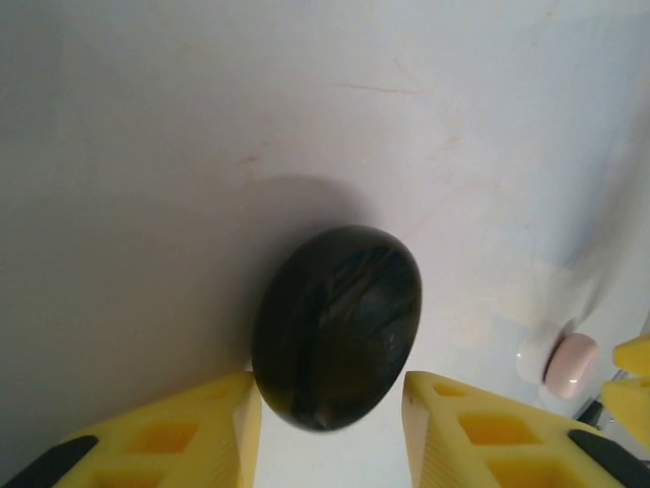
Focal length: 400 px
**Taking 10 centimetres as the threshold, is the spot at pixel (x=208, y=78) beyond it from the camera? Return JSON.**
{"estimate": false}

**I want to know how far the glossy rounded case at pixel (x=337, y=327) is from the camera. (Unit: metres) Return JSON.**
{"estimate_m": 0.077}

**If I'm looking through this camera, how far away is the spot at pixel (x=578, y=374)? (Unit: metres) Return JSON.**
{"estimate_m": 0.271}

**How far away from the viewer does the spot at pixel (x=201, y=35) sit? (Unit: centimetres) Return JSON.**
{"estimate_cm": 6.4}

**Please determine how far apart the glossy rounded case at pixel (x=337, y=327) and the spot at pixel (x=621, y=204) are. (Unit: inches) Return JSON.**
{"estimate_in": 11.8}

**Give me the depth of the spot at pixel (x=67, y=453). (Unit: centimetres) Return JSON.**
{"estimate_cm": 5.7}

